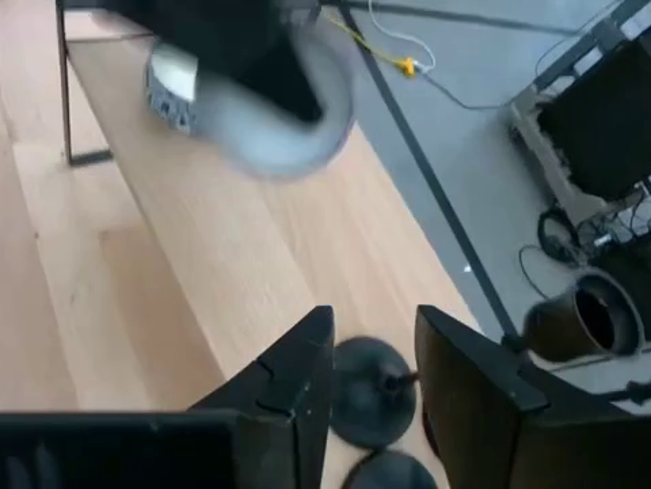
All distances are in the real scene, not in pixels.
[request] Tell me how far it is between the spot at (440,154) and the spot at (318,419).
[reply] Around 200.5 centimeters
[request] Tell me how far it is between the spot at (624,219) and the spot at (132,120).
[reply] Around 250.4 centimeters
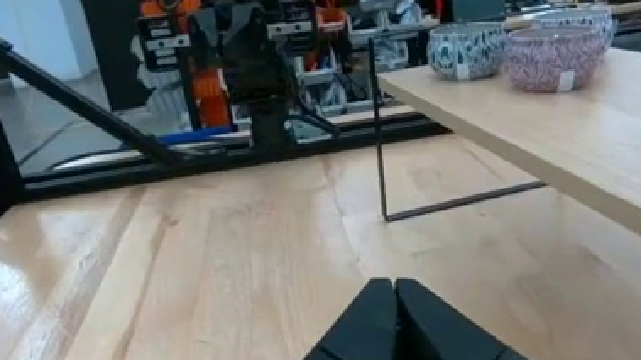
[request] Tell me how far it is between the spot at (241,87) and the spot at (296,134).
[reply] Around 11.6 centimeters
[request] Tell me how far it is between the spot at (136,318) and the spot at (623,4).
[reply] Around 288.9 centimeters
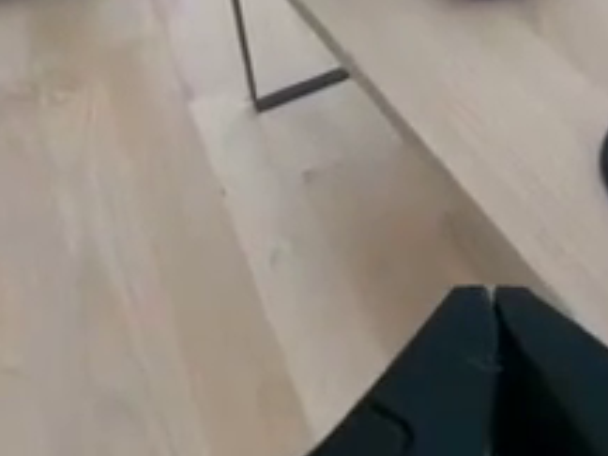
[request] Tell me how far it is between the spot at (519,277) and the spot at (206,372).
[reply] Around 21.0 centimeters
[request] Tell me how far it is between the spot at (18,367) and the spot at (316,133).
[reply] Around 22.7 centimeters
